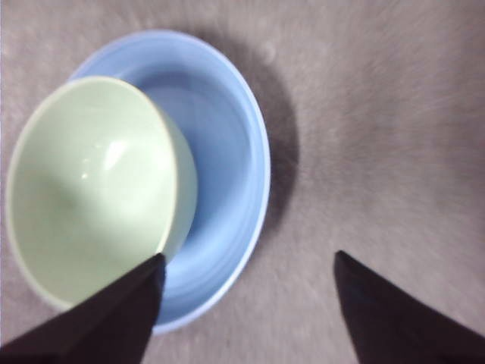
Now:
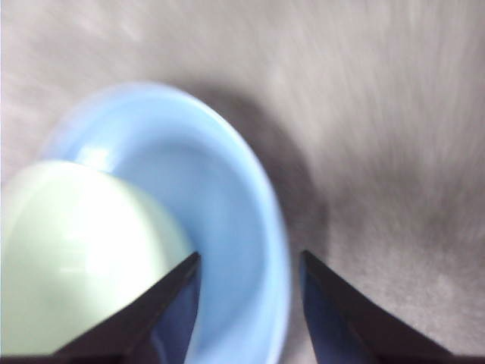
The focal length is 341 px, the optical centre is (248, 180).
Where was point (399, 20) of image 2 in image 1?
[142, 23]
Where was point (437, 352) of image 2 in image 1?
on the gripper
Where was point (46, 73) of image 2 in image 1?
out of view
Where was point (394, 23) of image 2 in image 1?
[140, 25]
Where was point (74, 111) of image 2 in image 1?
out of view
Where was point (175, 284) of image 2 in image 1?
on the gripper
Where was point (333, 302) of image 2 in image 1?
on the gripper
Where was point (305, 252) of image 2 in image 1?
on the gripper
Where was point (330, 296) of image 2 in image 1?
on the gripper
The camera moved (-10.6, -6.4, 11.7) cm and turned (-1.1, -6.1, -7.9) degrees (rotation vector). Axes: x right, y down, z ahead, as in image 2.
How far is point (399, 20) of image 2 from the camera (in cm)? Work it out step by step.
Match in image 1: (142, 23)
Lens distortion: small
Without the rotation = (142, 23) rotated by (1.1, 6.1, 7.9) degrees = (202, 8)
Disparity in x = 202 − 399 = -197 px
Pixels from centre = 202 − 248 = -46 px
Depth = (focal length × move right − pixels from centre × move ahead) ÷ disparity = (341 × (-10.6) − (-46) × 11.7) ÷ (-197) = (-3614.6 − (-538.2)) ÷ (-197) = -3076.4 ÷ (-197) = 15.6 cm
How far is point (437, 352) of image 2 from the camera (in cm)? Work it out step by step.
Match in image 1: it moves with the camera, so can't triangulate
Estimated depth ≈ 6.6 cm
